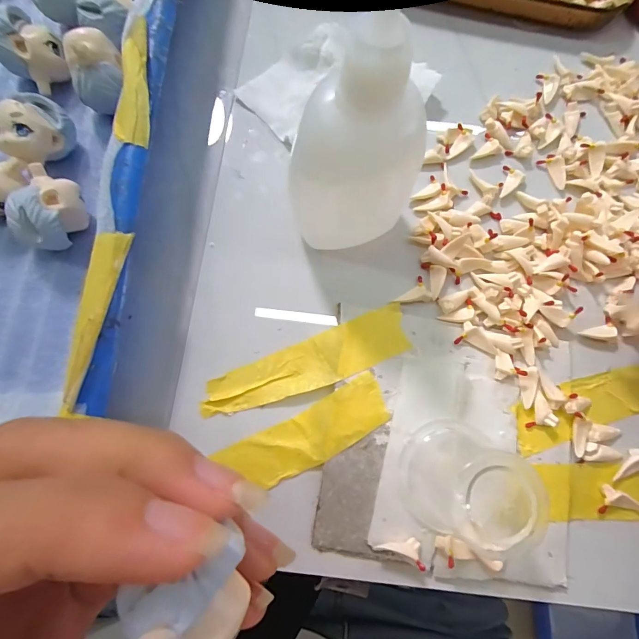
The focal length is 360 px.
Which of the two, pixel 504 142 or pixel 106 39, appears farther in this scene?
pixel 504 142

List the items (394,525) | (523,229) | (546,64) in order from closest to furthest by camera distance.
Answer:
1. (394,525)
2. (523,229)
3. (546,64)

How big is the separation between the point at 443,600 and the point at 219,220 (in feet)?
1.008

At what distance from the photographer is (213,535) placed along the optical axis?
62 millimetres

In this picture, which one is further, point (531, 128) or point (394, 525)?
point (531, 128)

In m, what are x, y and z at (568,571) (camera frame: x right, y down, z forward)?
(0.090, 0.091, 0.130)

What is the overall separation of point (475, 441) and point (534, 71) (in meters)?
0.175

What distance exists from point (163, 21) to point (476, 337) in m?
0.171

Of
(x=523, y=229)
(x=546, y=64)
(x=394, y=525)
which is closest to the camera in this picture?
(x=394, y=525)

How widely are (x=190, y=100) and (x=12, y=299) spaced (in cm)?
11.2

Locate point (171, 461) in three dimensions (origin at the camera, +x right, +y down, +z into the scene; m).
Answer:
(-0.030, 0.029, 0.072)

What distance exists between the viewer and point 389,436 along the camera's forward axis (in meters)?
0.134

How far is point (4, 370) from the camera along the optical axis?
0.136 m

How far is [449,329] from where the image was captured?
14.6 centimetres

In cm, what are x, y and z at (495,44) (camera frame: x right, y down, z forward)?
(8.7, -13.6, 17.8)

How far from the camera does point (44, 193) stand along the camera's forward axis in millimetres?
128

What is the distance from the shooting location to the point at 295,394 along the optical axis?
13.6cm

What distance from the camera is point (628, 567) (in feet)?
0.434

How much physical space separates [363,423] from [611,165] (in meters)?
0.159

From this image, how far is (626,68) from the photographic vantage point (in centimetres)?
17.2

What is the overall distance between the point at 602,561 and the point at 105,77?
26.2 cm

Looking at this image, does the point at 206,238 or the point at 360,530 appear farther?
the point at 206,238

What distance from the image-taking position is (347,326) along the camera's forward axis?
14.2 cm
